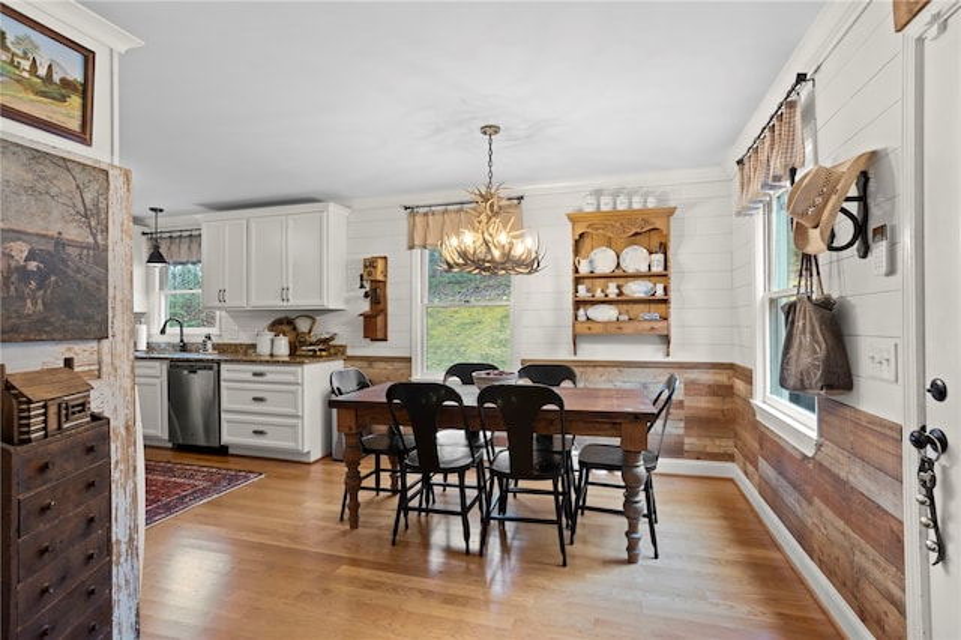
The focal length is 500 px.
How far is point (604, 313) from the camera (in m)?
4.15
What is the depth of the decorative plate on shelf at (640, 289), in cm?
407.4
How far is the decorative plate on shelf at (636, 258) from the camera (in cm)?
411.3
